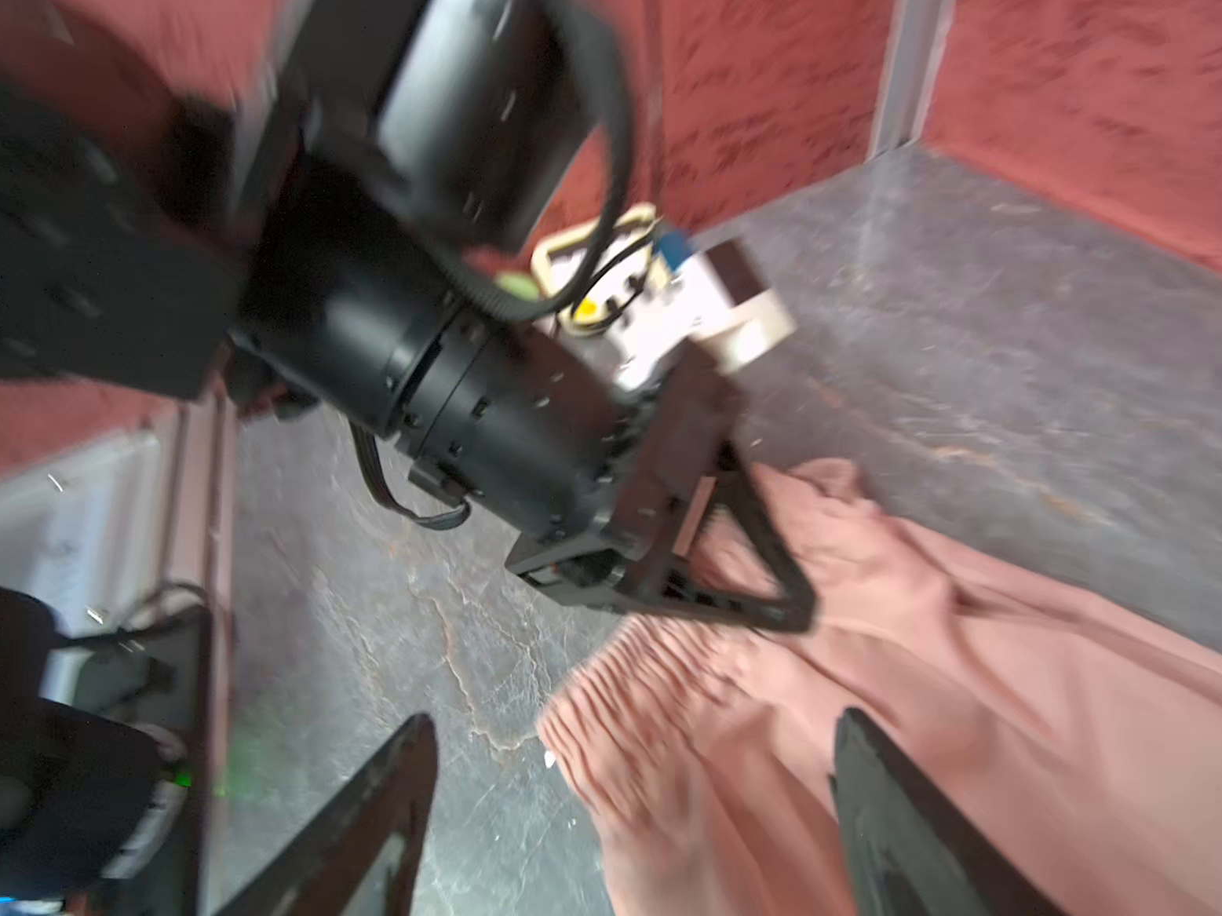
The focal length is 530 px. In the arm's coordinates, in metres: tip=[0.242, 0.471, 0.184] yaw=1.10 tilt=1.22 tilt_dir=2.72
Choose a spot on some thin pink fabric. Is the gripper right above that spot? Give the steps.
Thin pink fabric: at (1179, 796)
Where the gripper would land: (683, 872)
Offset right in the image ≈ 0.176 m
Offset up in the image ≈ 0.012 m
Image right, in the arm's axes = (cos(yaw), sin(yaw)) = (cos(1.10), sin(1.10)) = (0.454, 0.891)
Image up, in the arm's axes = (-sin(yaw), cos(yaw)) = (-0.891, 0.454)
Move = offset right · image right + offset up · image up = 0.176 · (0.454, 0.891) + 0.012 · (-0.891, 0.454) = (0.069, 0.162) m
New position = tip + move = (0.242, 0.471) + (0.069, 0.162) = (0.311, 0.633) m
Distance to move = √(0.069² + 0.162²) = 0.176 m
Lined up (within 0.02 m)? 0.176 ≥ 0.02, so no
